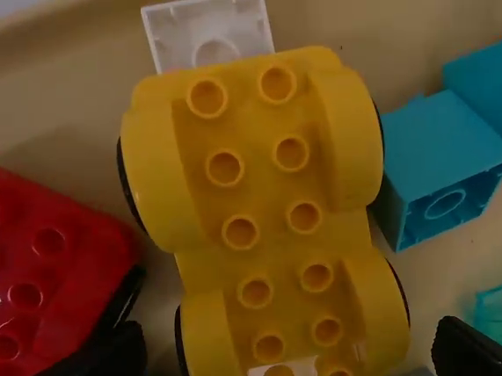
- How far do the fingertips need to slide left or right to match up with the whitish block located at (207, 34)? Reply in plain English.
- Close to 23 mm left.
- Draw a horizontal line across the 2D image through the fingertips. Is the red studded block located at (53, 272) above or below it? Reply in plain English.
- The red studded block located at (53, 272) appears above the fingertips in the 2D image.
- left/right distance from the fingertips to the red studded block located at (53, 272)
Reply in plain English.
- 63 mm left or so.
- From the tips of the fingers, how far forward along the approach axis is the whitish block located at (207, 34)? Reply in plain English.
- The whitish block located at (207, 34): 34 mm.
